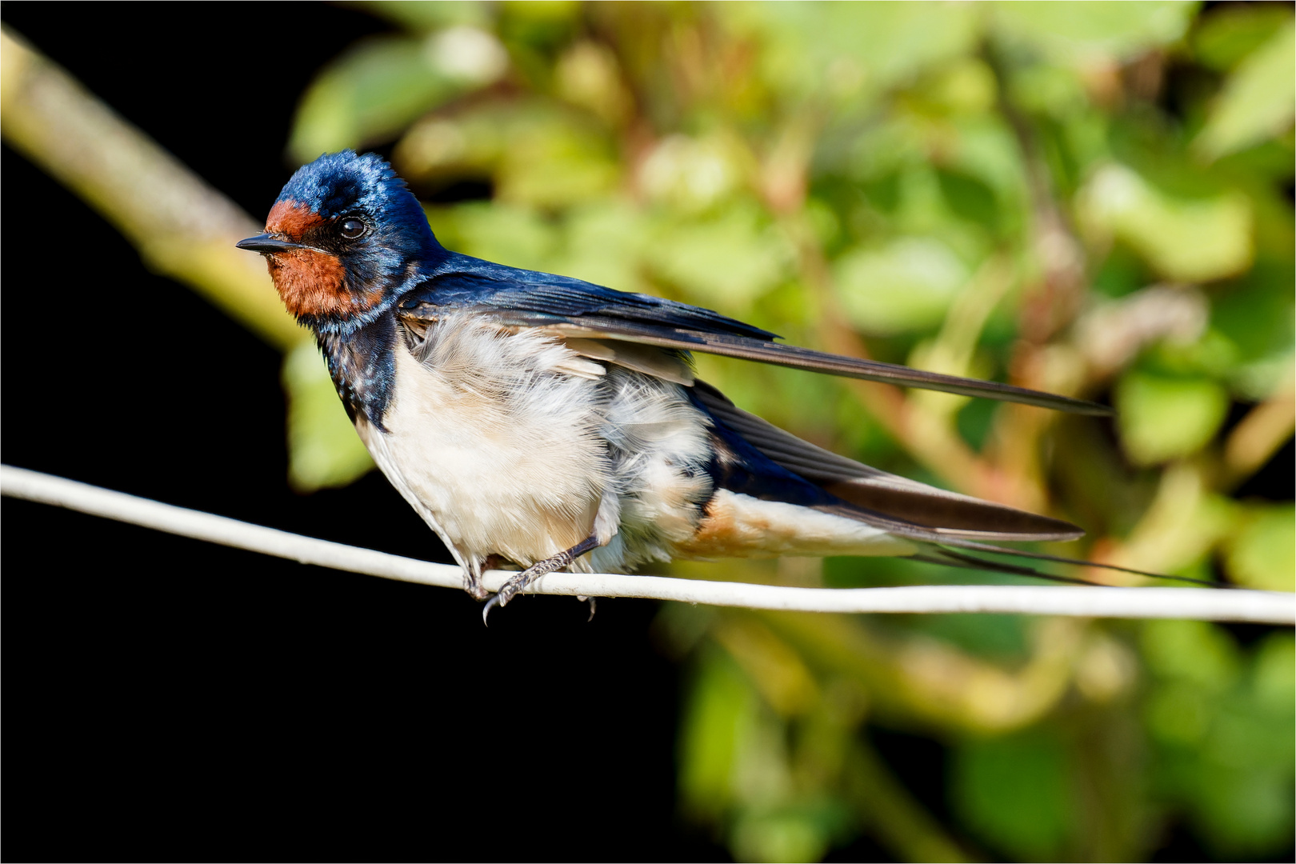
the bird distance to camera:
30.2 cm
the green leaf at (389, 88) depth value:
38.2 cm
pixel (1253, 374) depth value:
36.3 cm
